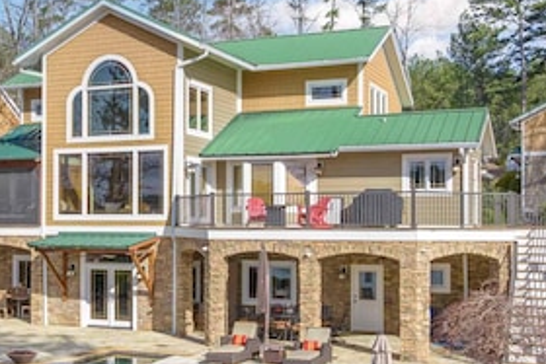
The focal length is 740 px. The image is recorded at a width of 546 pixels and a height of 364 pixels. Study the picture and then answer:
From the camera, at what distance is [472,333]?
1474 centimetres

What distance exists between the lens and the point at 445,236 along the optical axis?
1847 centimetres

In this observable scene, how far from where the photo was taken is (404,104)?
31559 mm

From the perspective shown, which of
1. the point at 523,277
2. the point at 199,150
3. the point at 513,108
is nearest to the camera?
the point at 523,277

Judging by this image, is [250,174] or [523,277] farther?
[250,174]

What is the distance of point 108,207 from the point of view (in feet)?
73.5

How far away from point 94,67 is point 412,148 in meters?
9.70

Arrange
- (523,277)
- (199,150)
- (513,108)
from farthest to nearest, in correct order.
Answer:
(513,108) → (199,150) → (523,277)

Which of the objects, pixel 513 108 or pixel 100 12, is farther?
pixel 513 108

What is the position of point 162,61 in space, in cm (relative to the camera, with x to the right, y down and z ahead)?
(-327, -354, 2171)

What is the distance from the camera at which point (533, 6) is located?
47.5 m

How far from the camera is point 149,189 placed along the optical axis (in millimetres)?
21944

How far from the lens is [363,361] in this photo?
59.2ft

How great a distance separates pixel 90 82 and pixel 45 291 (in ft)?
22.2

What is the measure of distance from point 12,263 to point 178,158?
8140mm

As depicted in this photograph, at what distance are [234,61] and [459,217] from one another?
8528 mm

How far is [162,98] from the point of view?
71.1 ft

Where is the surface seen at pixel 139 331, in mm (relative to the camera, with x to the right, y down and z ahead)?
(-4034, 4523, 21794)

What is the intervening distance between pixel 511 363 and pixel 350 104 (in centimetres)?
968

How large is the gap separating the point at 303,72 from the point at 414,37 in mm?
26383

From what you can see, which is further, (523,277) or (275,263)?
(275,263)

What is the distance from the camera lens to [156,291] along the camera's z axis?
21.9m

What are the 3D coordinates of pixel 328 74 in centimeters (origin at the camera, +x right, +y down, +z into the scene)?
(169, -339, 2417)
